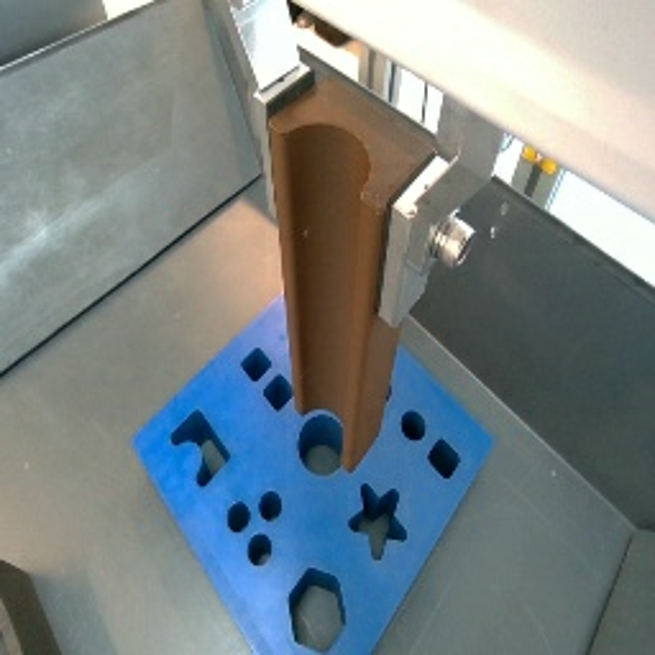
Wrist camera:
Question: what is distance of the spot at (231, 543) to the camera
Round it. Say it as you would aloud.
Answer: Thirty-one centimetres

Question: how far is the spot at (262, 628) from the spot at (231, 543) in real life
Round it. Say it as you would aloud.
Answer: Five centimetres

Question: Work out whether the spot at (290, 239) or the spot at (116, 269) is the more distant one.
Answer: The spot at (116, 269)

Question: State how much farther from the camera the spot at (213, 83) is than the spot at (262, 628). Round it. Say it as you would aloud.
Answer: Twenty-six centimetres

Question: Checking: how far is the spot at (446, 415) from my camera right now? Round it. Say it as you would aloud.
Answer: Thirty-six centimetres

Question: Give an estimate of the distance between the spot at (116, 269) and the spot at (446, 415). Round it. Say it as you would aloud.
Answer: Forty centimetres

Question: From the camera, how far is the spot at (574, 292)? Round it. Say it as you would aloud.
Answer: Thirty-two centimetres

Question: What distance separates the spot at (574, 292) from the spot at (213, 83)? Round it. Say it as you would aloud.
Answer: Forty-eight centimetres

